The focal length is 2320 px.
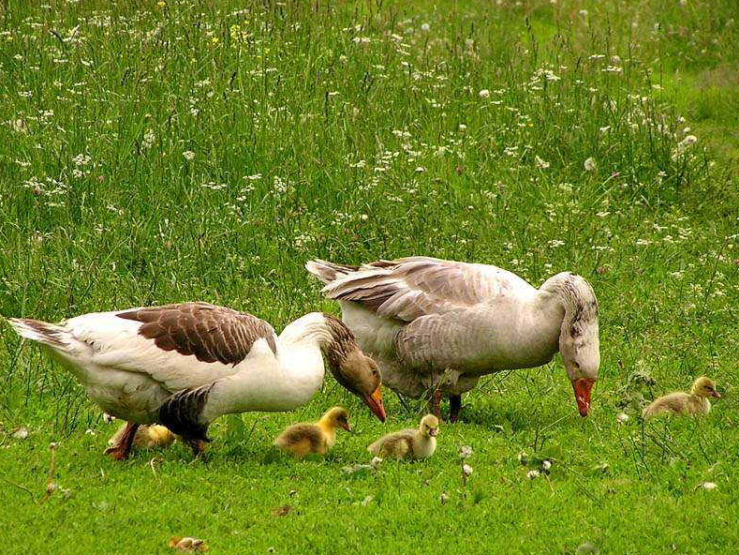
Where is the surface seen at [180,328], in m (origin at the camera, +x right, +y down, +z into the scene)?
(-1.17, 0.31, 14.33)

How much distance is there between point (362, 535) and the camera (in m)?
12.9

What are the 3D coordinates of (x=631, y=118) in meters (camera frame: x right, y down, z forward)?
(3.19, -1.93, 28.28)

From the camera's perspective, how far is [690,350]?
20110mm

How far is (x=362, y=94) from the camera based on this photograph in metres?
27.4

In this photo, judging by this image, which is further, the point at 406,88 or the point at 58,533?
the point at 406,88

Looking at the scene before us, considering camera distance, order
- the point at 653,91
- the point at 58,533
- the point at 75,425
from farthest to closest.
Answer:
the point at 653,91, the point at 75,425, the point at 58,533

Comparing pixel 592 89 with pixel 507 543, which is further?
pixel 592 89

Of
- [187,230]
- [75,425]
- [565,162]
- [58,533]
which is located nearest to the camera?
[58,533]

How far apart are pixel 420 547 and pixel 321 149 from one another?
41.0ft

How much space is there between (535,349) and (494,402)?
175cm

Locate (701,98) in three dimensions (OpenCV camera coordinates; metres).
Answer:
(4.84, -2.60, 33.91)

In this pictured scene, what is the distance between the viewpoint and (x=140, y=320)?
14.5m

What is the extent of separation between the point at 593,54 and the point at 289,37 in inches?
180

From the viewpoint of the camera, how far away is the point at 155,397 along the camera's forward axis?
14.3 meters

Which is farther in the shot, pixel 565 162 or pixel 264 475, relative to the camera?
pixel 565 162

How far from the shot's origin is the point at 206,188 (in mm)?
23281

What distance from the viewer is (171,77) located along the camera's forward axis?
1026 inches

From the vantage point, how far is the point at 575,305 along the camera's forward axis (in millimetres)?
16469

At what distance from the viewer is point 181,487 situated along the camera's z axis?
13.9m

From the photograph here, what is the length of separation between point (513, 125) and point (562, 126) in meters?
0.60

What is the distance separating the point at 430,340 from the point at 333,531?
188 inches

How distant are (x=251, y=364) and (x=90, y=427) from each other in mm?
2023
